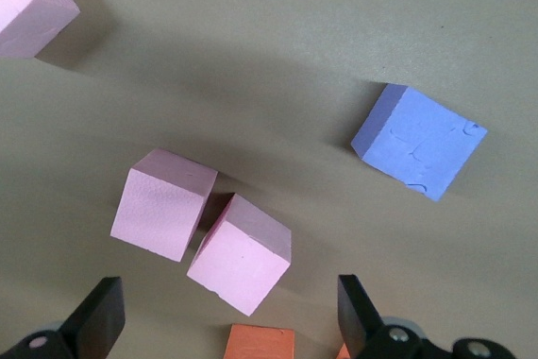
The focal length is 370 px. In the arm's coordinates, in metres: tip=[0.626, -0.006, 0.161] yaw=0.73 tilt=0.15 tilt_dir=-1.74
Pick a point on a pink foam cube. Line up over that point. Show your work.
Pink foam cube: at (241, 259)
Going straight down, the gripper lands at: (263, 175)
Offset right in the picture ≈ -0.012 m
Offset up in the picture ≈ -0.050 m
Picture right, in the arm's axes = (cos(yaw), sin(yaw)) = (cos(0.73), sin(0.73)) = (0.745, 0.667)
Picture up, in the arm's axes = (-sin(yaw), cos(yaw)) = (-0.667, 0.745)
Move = offset right × picture right + offset up × picture up = -0.012 × (0.745, 0.667) + (-0.050) × (-0.667, 0.745) = (0.024, -0.045) m
New position = tip + move = (0.626, -0.006) + (0.024, -0.045) = (0.650, -0.051) m
Length of the move = √(0.024² + (-0.045)²) = 0.051 m
Lined up to begin with (within 0.02 m)? 0.051 ≥ 0.02, so no
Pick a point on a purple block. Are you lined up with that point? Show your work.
Purple block: at (413, 139)
Going straight down, the gripper lands at: (263, 175)
Offset right in the picture ≈ 0.108 m
Offset up in the picture ≈ 0.046 m
Picture right, in the arm's axes = (cos(yaw), sin(yaw)) = (cos(0.73), sin(0.73)) = (0.745, 0.667)
Picture up, in the arm's axes = (-sin(yaw), cos(yaw)) = (-0.667, 0.745)
Move = offset right × picture right + offset up × picture up = 0.108 × (0.745, 0.667) + 0.046 × (-0.667, 0.745) = (0.050, 0.106) m
New position = tip + move = (0.626, -0.006) + (0.050, 0.106) = (0.676, 0.100) m
Length of the move = √(0.050² + 0.106²) = 0.117 m
Lined up (within 0.02 m)? 0.117 ≥ 0.02, so no
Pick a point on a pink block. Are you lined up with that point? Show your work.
Pink block: at (168, 186)
Going straight down, the gripper lands at: (263, 175)
Offset right in the picture ≈ -0.064 m
Offset up in the picture ≈ 0.009 m (measured in the arm's xy plane; from this camera angle, the point appears below the landing spot)
Picture right, in the arm's axes = (cos(yaw), sin(yaw)) = (cos(0.73), sin(0.73)) = (0.745, 0.667)
Picture up, in the arm's axes = (-sin(yaw), cos(yaw)) = (-0.667, 0.745)
Move = offset right × picture right + offset up × picture up = -0.064 × (0.745, 0.667) + 0.009 × (-0.667, 0.745) = (-0.054, -0.036) m
New position = tip + move = (0.626, -0.006) + (-0.054, -0.036) = (0.572, -0.042) m
Length of the move = √((-0.054)² + (-0.036)²) = 0.065 m
Lined up (within 0.02 m)? 0.065 ≥ 0.02, so no
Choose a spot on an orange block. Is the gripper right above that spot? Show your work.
Orange block: at (256, 350)
Going straight down, the gripper lands at: (263, 175)
Offset right in the picture ≈ -0.005 m
Offset up in the picture ≈ -0.157 m
Picture right, in the arm's axes = (cos(yaw), sin(yaw)) = (cos(0.73), sin(0.73)) = (0.745, 0.667)
Picture up, in the arm's axes = (-sin(yaw), cos(yaw)) = (-0.667, 0.745)
Move = offset right × picture right + offset up × picture up = -0.005 × (0.745, 0.667) + (-0.157) × (-0.667, 0.745) = (0.101, -0.120) m
New position = tip + move = (0.626, -0.006) + (0.101, -0.120) = (0.727, -0.126) m
Length of the move = √(0.101² + (-0.120)²) = 0.157 m
Lined up (within 0.02 m)? 0.157 ≥ 0.02, so no
